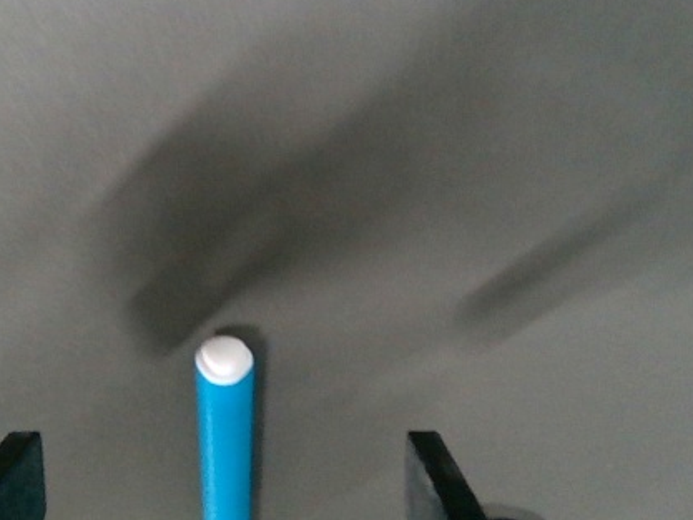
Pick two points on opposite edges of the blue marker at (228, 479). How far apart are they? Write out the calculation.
True size ~ 1.3 cm
Opposite edges: (201, 479), (250, 479)
Size in the image = 250 - 201 = 49 px
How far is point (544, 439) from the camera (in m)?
0.190
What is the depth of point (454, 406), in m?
0.183
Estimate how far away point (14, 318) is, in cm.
16.6
